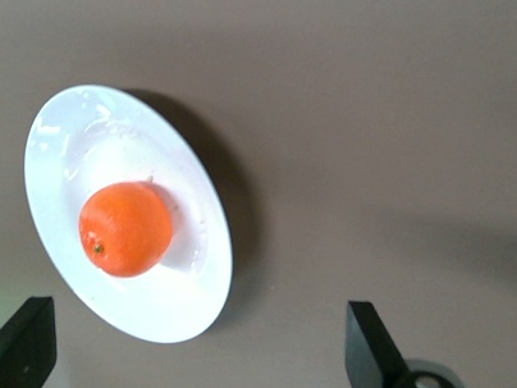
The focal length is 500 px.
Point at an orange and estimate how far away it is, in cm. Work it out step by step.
Pixel: (124, 224)
Opposite edges: (105, 187), (146, 271)
Apparent size = sqrt((146 - 105)^2 + (271 - 187)^2) = 93 px
Physical size: about 7.2 cm
Depth = focal length * physical size / apparent size = 500 * 7.2 / 93 = 38.7 cm
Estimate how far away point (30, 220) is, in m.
0.536
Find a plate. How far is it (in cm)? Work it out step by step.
Pixel: (96, 136)
Opposite edges: (50, 98), (204, 329)
Apparent size = sqrt((204 - 50)^2 + (329 - 98)^2) = 278 px
Physical size: about 22.0 cm
Depth = focal length * physical size / apparent size = 500 * 22.0 / 278 = 39.6 cm
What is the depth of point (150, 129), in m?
0.374
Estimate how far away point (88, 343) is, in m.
0.540
